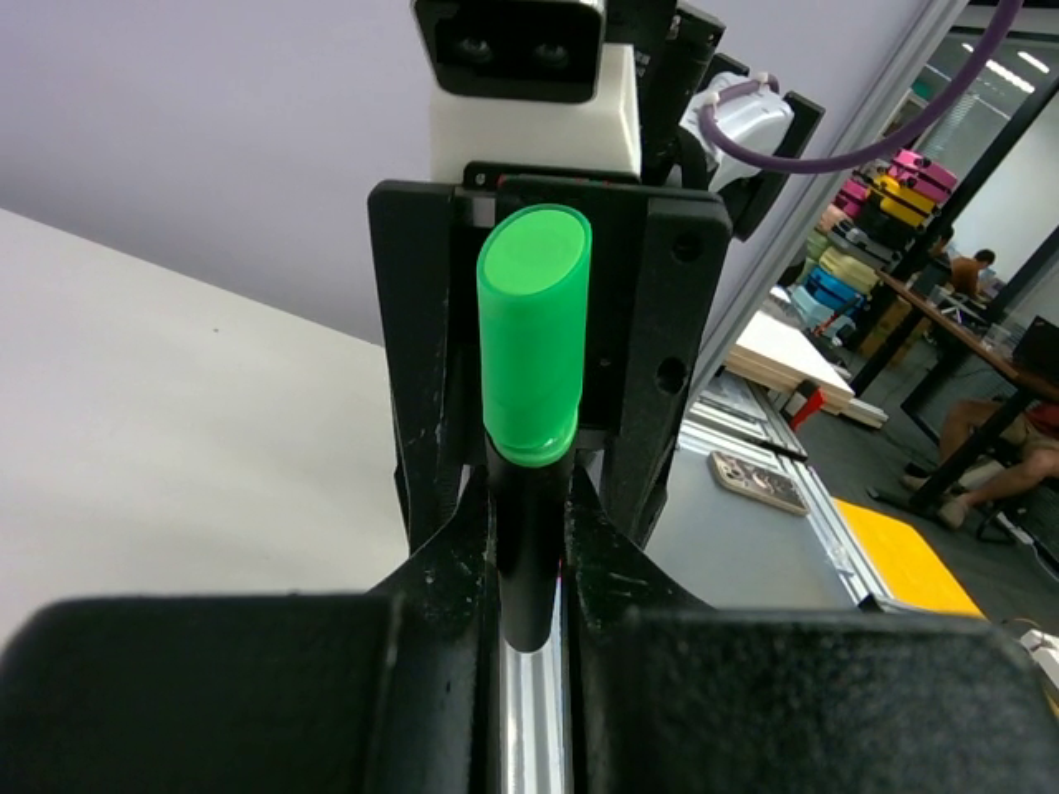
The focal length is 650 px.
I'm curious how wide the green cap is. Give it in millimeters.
16 mm
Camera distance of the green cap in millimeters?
90 mm
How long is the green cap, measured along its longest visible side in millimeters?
41 mm
